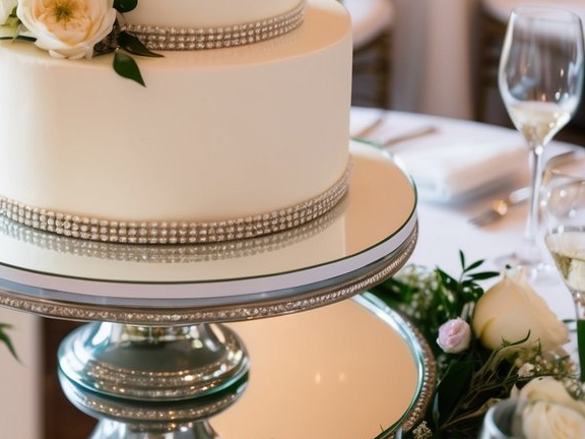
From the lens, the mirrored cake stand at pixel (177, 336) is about 1.70 m away.
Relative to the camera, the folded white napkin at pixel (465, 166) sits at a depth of 2.00 m.
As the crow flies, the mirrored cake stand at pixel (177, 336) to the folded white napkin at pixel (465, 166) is 0.42 m.
